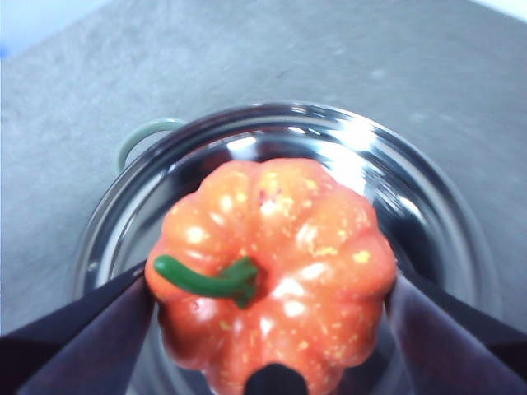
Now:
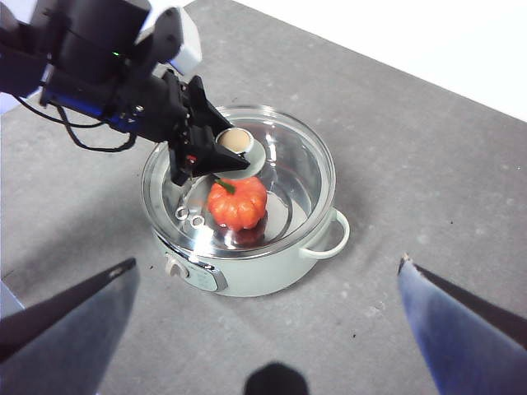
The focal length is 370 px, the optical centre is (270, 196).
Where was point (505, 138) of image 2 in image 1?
out of view
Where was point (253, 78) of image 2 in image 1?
[315, 42]
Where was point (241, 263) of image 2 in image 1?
out of view
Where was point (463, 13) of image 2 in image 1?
out of view
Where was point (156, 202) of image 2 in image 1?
hidden
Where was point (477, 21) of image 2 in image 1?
out of view
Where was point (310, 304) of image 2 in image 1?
out of view
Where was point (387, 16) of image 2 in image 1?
out of view
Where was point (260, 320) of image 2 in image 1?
out of view
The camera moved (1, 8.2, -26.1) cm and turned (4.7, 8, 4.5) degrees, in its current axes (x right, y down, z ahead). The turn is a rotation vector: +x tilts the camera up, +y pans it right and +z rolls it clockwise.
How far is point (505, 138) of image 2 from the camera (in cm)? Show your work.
Same point in image 1: out of view, so can't triangulate
Estimated depth ≈ 67.0 cm
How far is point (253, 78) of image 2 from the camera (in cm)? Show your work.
Same point in image 1: (315, 42)
Lens distortion: small
Corrected for the turn = (315, 42) rotated by (-4.7, -8, -4.5) degrees = (252, 76)
Disparity in y = 76 - 78 = -2 px, too small to triangulate
Estimated depth ≈ 79.0 cm
